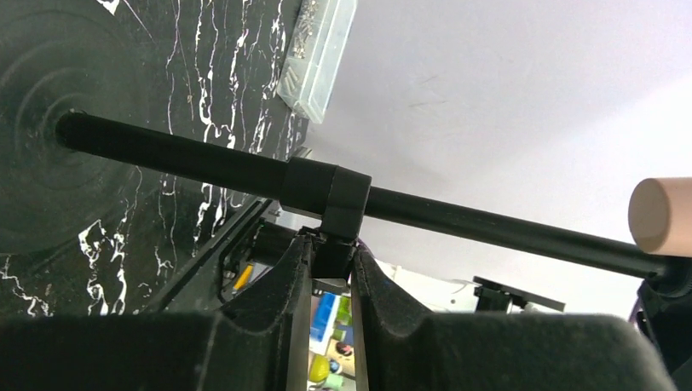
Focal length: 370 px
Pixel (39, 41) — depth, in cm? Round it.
15 cm from the camera.
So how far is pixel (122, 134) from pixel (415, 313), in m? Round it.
Somewhere around 0.14 m.
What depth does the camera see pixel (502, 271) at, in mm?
Pixel (502, 271) sits about 795 mm away.
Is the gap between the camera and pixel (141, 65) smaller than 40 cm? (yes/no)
Yes
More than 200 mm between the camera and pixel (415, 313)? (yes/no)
No
